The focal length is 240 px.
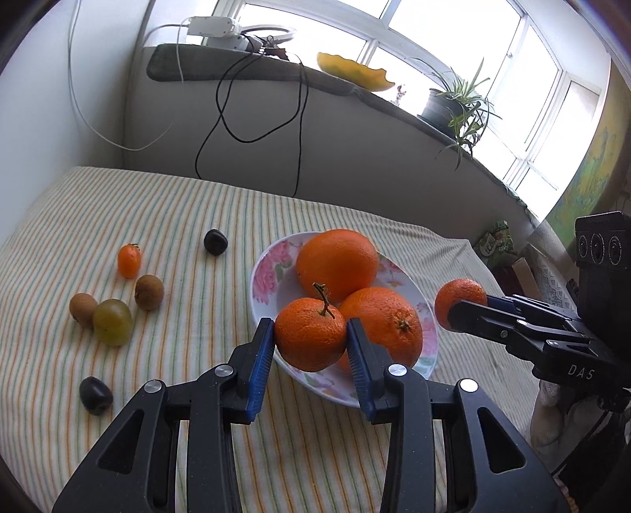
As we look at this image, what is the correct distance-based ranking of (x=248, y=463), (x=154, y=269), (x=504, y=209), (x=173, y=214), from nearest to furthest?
1. (x=248, y=463)
2. (x=154, y=269)
3. (x=173, y=214)
4. (x=504, y=209)

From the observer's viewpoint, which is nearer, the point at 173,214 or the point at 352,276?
the point at 352,276

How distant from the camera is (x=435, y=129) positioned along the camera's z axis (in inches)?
18.68

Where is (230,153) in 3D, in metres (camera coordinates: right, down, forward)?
(-0.166, -0.227, 0.452)

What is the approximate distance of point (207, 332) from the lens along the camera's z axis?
0.166 meters

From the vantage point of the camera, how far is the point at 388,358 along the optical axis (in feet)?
0.281

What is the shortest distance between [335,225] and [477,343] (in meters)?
0.263

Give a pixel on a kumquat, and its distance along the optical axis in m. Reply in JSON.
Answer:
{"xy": [129, 261], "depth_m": 0.162}

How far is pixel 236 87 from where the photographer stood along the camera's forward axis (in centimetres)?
35.3

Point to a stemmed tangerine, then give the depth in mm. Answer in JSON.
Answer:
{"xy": [310, 339], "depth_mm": 101}

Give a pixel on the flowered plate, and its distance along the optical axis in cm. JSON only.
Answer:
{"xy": [268, 272], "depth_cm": 19.4}

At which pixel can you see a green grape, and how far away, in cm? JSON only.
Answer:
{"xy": [112, 322], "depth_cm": 11.8}

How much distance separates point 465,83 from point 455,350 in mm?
718

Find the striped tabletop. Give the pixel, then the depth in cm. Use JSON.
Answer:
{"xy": [197, 221], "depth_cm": 24.0}

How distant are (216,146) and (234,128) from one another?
0.178 ft

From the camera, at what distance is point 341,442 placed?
13.5cm

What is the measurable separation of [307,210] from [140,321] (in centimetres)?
25.2

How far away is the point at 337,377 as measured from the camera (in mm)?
157

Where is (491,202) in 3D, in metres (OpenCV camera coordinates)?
(0.638, -0.212, 0.658)

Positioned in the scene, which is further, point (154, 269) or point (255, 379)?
point (154, 269)

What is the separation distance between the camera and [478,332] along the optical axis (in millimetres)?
115

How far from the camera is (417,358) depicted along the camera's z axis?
0.496 feet
